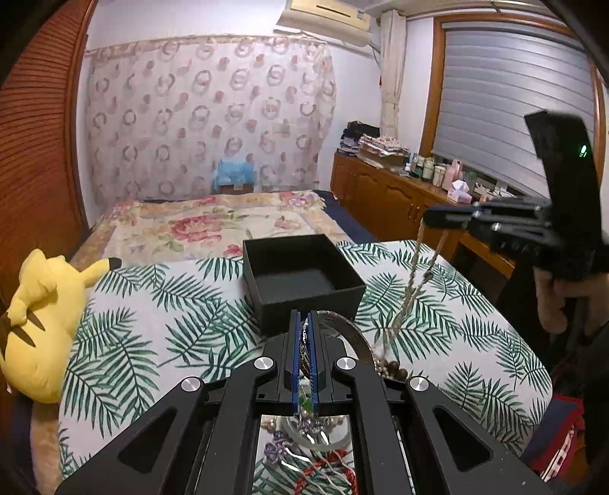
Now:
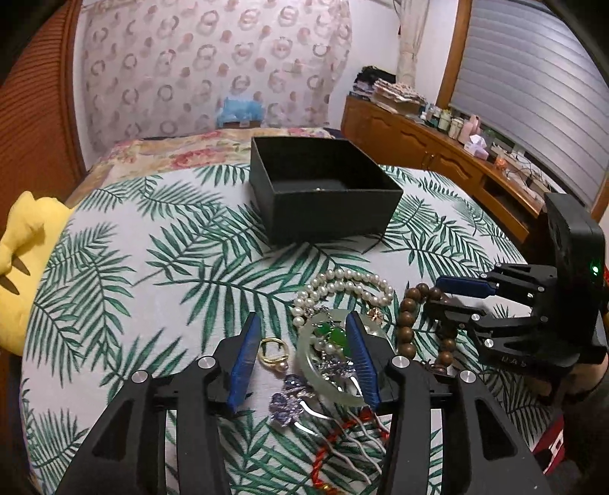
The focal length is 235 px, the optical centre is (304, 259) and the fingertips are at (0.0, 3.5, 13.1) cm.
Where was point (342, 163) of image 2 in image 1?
[321, 252]
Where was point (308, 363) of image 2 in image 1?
[288, 424]
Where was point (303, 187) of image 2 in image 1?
[285, 290]
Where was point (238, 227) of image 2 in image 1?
[236, 321]
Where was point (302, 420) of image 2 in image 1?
[287, 460]
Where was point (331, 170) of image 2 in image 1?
[312, 260]
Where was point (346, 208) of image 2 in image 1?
[319, 306]
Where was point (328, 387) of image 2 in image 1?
[303, 439]
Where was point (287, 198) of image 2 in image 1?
[271, 306]
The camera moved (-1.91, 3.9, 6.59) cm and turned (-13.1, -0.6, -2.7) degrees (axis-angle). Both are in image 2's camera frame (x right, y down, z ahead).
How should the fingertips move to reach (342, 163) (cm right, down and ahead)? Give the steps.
Match in image 1: (321, 252)
Lens distortion: too large to triangulate
Depth ≈ 29.1 cm
Right of the camera ≈ 5.1 cm
Down from the camera ≈ -12.7 cm
From the fingertips = (right, down, depth) - fingertips = (5.1, -12.7, 29.1) - (0.0, 3.5, 13.1) = (5.1, -16.2, 16.0) cm
Would the fingertips close on that exact spot? no
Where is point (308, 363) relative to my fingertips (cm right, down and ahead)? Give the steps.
Match in image 1: (288, 424)
Lens distortion: too large to triangulate
Depth ≈ 12.4 cm
Right of the camera ≈ 0.3 cm
Down from the camera ≈ 5.9 cm
From the fingertips = (right, down, depth) - fingertips = (0.3, 5.9, 12.4) - (0.0, 3.5, 13.1) = (0.3, 2.4, -0.7) cm
Would the fingertips close on that exact spot? no
